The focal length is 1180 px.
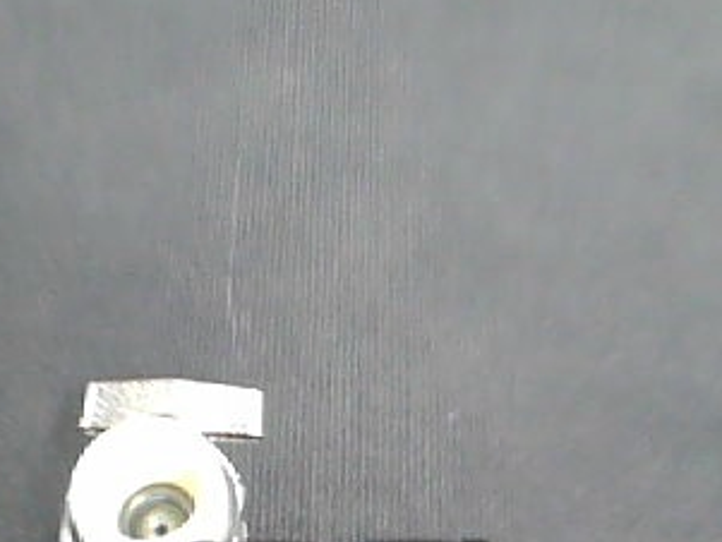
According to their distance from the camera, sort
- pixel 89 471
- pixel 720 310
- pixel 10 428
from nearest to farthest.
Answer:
1. pixel 89 471
2. pixel 10 428
3. pixel 720 310

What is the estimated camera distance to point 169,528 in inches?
10.76

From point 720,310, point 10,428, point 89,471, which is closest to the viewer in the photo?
point 89,471

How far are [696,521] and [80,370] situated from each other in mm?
189

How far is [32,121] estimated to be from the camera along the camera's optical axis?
399 millimetres

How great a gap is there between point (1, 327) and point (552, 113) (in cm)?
19.9

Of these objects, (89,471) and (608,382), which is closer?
(89,471)

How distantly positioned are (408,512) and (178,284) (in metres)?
0.101

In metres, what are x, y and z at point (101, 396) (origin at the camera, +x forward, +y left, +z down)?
(0.313, 0.069, 0.034)

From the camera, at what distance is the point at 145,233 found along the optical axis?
381 millimetres

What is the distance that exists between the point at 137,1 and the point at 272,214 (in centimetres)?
10.1

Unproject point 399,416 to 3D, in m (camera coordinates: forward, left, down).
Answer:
(0.360, -0.012, 0.044)

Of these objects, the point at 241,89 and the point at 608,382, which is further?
the point at 241,89

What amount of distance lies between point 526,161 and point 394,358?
87mm

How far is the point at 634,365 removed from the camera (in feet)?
1.227

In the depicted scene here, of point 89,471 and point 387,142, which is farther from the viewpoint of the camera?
point 387,142

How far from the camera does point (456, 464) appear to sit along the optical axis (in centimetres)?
35.5

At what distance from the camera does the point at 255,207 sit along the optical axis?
1.278ft

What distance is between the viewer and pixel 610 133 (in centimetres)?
41.4

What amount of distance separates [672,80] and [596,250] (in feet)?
0.255

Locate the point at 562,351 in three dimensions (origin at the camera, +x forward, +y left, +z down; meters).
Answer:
(0.374, -0.063, 0.025)

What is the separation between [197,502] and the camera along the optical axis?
0.270 m

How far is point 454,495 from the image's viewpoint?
0.350m
